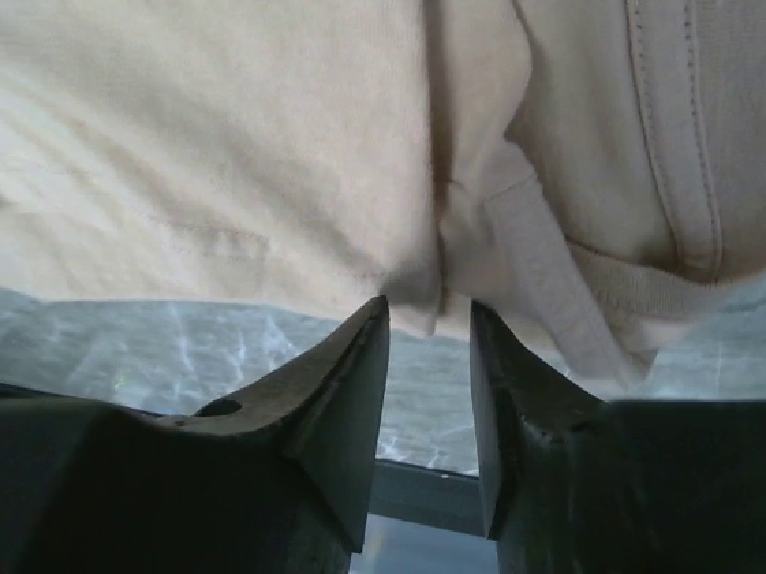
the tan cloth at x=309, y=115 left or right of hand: left
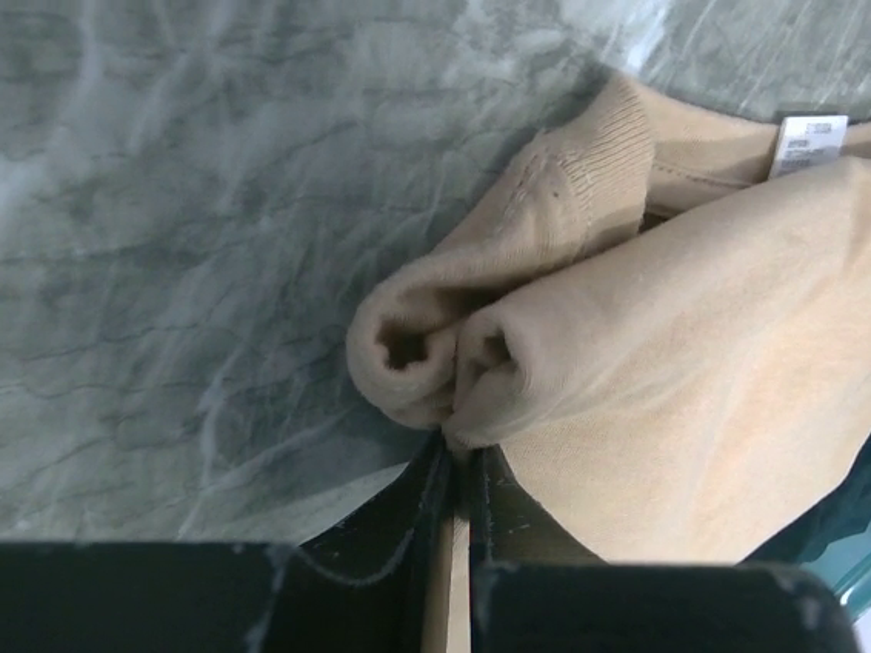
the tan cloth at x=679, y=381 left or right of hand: right
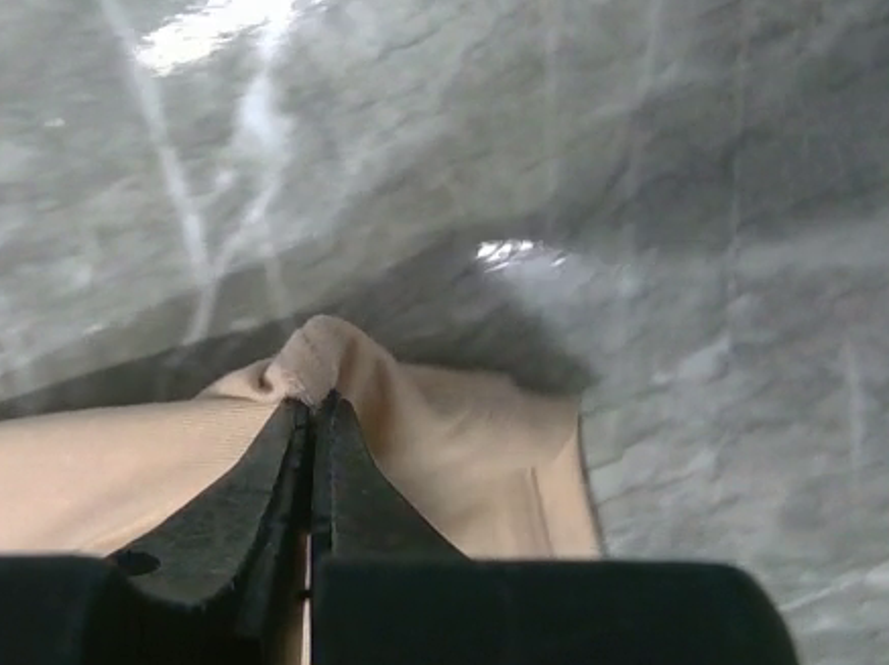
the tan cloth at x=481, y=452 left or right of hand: right
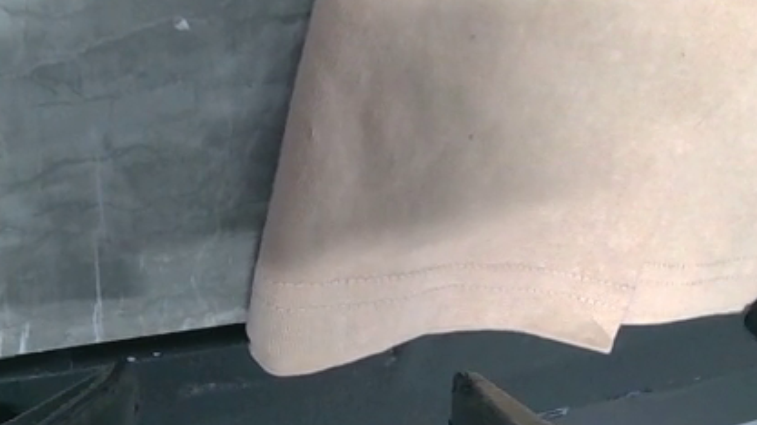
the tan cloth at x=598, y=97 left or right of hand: right
